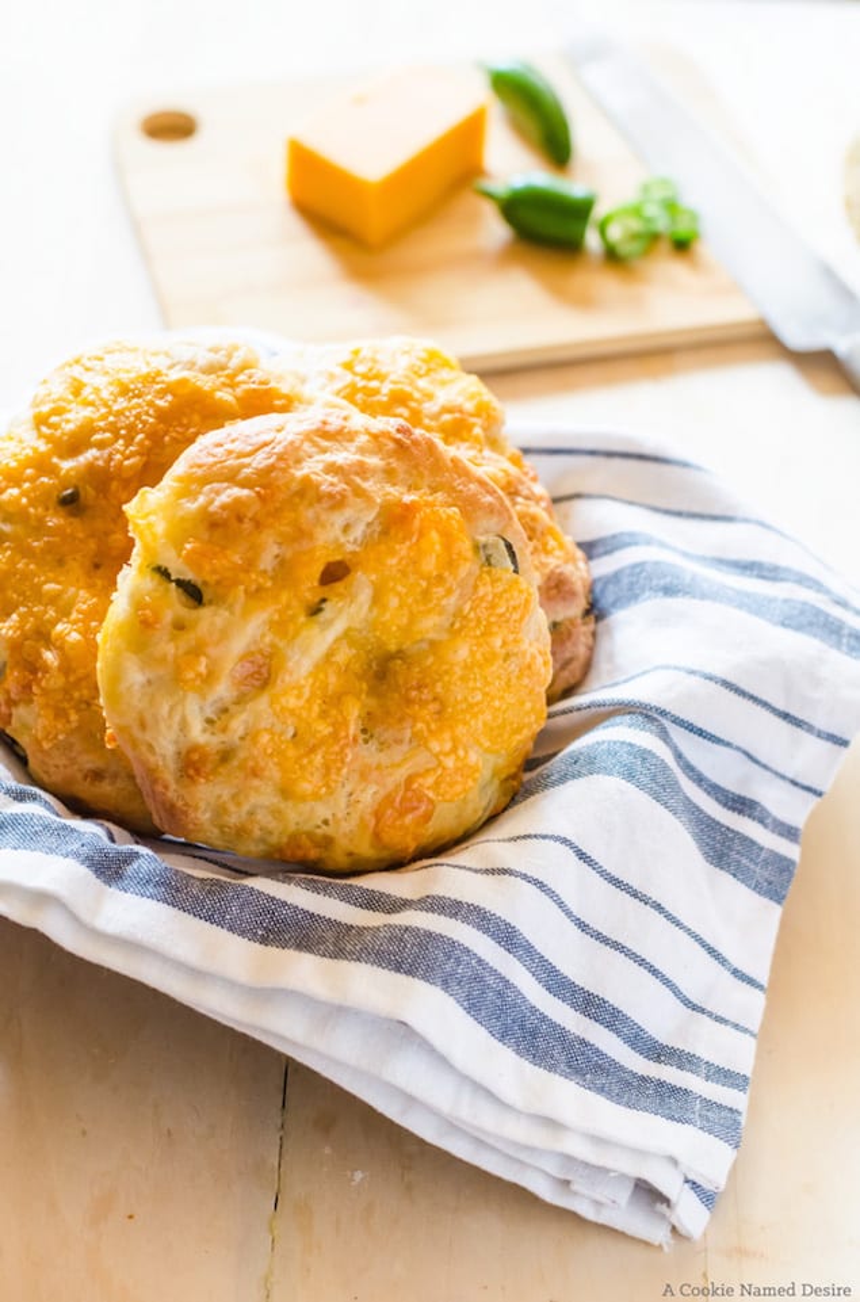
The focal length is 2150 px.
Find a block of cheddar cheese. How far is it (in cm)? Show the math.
Location: (389, 151)
Endpoints: (297, 206), (485, 92)
Span in pixels = sqrt((485 - 297)**2 + (206 - 92)**2) = 220 px
True span ~ 9.2 cm
Depth = focal length * true span / span in pixels = 2150 * 9.2 / 220 = 89.9 cm
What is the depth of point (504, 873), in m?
0.616
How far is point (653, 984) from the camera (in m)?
0.632
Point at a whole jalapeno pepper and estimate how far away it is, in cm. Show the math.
Location: (542, 207)
Endpoints: (476, 183), (587, 222)
Span in pixels = sqrt((587 - 476)**2 + (222 - 183)**2) = 118 px
True span ~ 4.9 cm
Depth = focal length * true span / span in pixels = 2150 * 4.9 / 118 = 89.3 cm
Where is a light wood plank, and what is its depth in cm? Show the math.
Location: (427, 267)
Endpoints: (129, 197), (757, 316)
Span in pixels = sqrt((757 - 129)**2 + (316 - 197)**2) = 639 px
True span ~ 26.5 cm
Depth = focal length * true span / span in pixels = 2150 * 26.5 / 639 = 89.2 cm
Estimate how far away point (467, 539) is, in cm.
61.8
